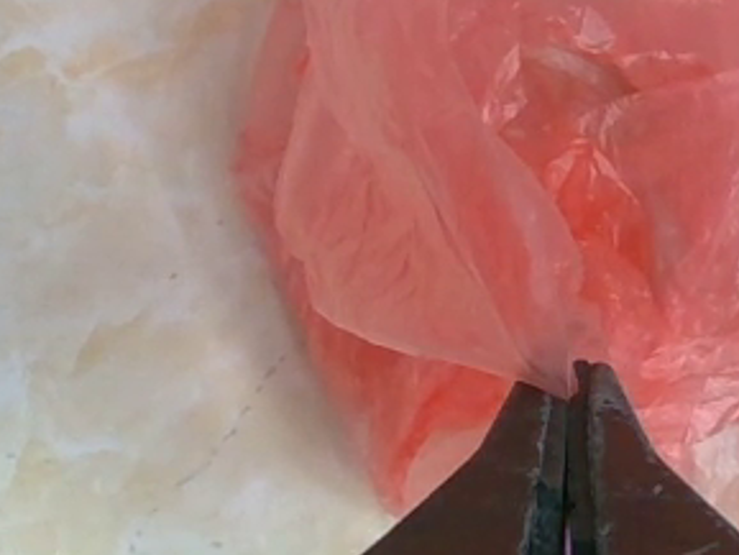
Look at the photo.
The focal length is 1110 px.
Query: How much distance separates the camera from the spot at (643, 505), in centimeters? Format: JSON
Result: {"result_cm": 9.2}
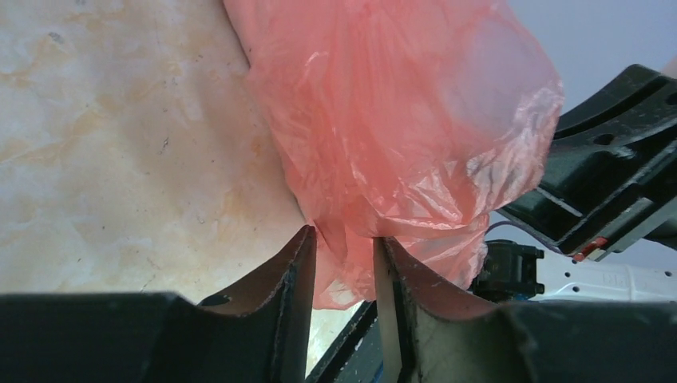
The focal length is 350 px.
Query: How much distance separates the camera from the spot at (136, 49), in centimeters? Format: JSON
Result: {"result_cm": 19.2}
